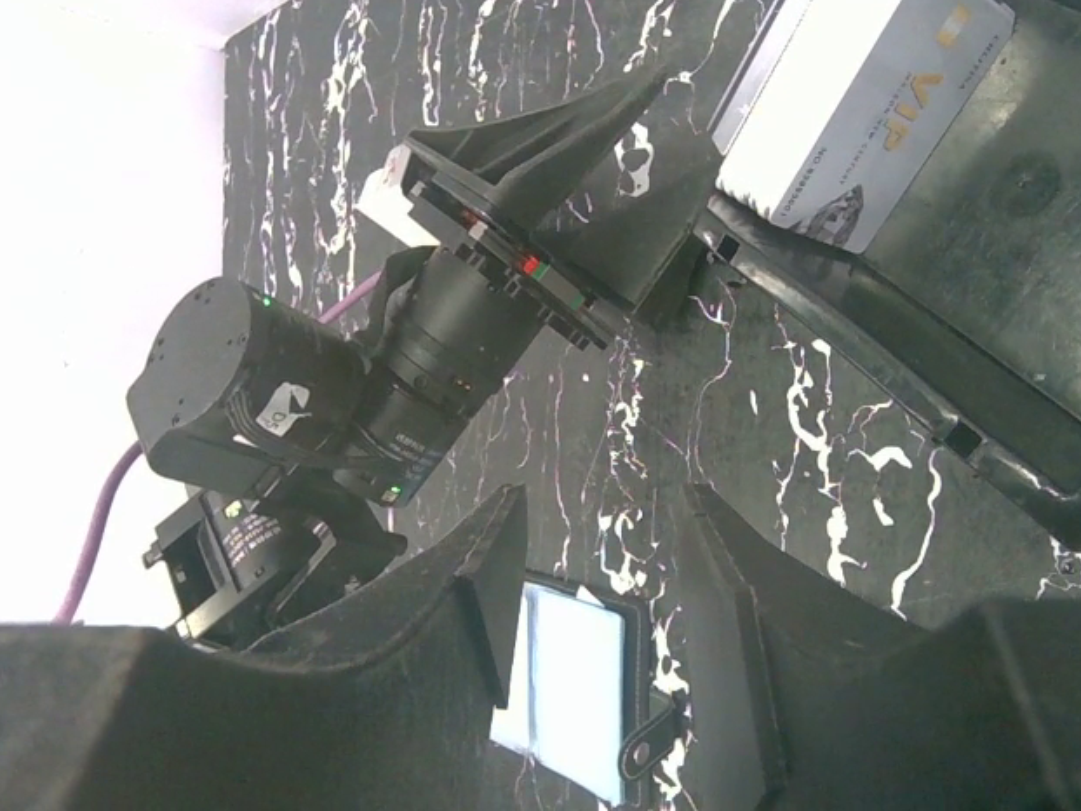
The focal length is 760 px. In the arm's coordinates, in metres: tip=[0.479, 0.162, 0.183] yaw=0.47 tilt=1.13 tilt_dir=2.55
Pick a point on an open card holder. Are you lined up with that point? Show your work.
Open card holder: at (571, 686)
Going straight down, the gripper lands at: (935, 466)
Error right in the image ≈ -0.185 m
Error up in the image ≈ -0.118 m
Image right, in the arm's axes = (cos(yaw), sin(yaw)) = (cos(0.47), sin(0.47)) = (0.892, 0.453)
Image up, in the arm's axes = (-sin(yaw), cos(yaw)) = (-0.453, 0.892)
Move = error right × image right + error up × image up = -0.185 × (0.892, 0.453) + (-0.118) × (-0.453, 0.892) = (-0.112, -0.189) m
New position = tip + move = (0.479, 0.162) + (-0.112, -0.189) = (0.367, -0.027) m
Length of the move = √((-0.112)² + (-0.189)²) = 0.220 m
Lined up (within 0.02 m)? 0.220 ≥ 0.02, so no
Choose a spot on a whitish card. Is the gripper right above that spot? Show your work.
Whitish card: at (867, 103)
Going straight down, the gripper lands at: (935, 466)
Error right in the image ≈ 0.004 m
Error up in the image ≈ 0.114 m
Image right, in the arm's axes = (cos(yaw), sin(yaw)) = (cos(0.47), sin(0.47)) = (0.892, 0.453)
Image up, in the arm's axes = (-sin(yaw), cos(yaw)) = (-0.453, 0.892)
Move = error right × image right + error up × image up = 0.004 × (0.892, 0.453) + 0.114 × (-0.453, 0.892) = (-0.048, 0.103) m
New position = tip + move = (0.479, 0.162) + (-0.048, 0.103) = (0.431, 0.265) m
Length of the move = √((-0.048)² + 0.103²) = 0.114 m
Lined up (within 0.02 m)? 0.114 ≥ 0.02, so no
